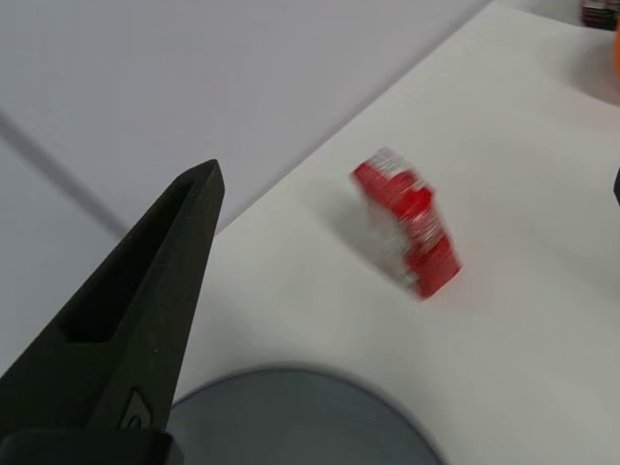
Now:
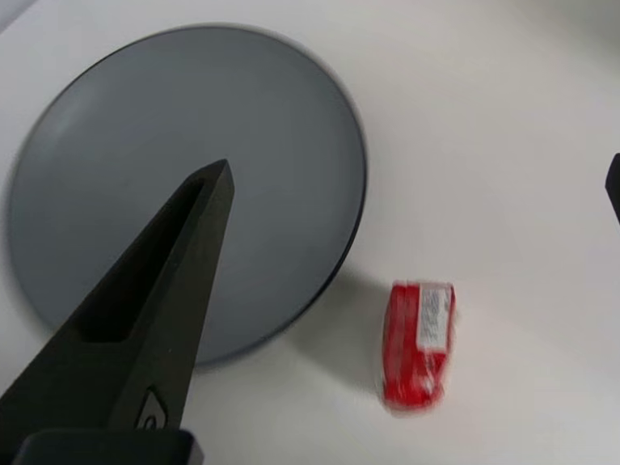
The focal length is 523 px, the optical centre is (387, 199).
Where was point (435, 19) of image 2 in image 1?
[570, 381]
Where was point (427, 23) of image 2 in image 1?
[558, 387]
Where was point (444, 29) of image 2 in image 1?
[584, 399]
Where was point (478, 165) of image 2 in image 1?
out of view
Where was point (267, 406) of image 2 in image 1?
out of view
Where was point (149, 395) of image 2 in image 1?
on the gripper
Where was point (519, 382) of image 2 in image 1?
out of view
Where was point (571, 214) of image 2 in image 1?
out of view
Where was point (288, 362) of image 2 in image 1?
out of view
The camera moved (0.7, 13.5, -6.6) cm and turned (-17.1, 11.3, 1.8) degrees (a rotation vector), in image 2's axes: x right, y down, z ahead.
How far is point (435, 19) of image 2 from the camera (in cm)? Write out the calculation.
In image 1: (570, 381)
Lens distortion: small
Corrected for the turn = (570, 381) rotated by (17.1, -11.3, -1.8) degrees = (456, 210)
Shift in y = 210 - 19 = 191 px
Pixels from centre = 210 - 199 = 11 px
Depth = (focal length * move down - pixels from centre * move ahead) / shift = (523 * 13.5 - 11 * (-6.6)) / 191 = (7060.5 - (-72.6)) / 191 = 7133.1 / 191 = 37.3 cm
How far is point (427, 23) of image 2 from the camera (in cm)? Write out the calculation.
In image 1: (558, 387)
Lens distortion: small
Corrected for the turn = (558, 387) rotated by (17.1, -11.3, -1.8) degrees = (445, 216)
Shift in y = 216 - 23 = 193 px
Pixels from centre = 216 - 199 = 17 px
Depth = (focal length * move down - pixels from centre * move ahead) / shift = (523 * 13.5 - 17 * (-6.6)) / 193 = (7060.5 - (-112.2)) / 193 = 7172.7 / 193 = 37.2 cm
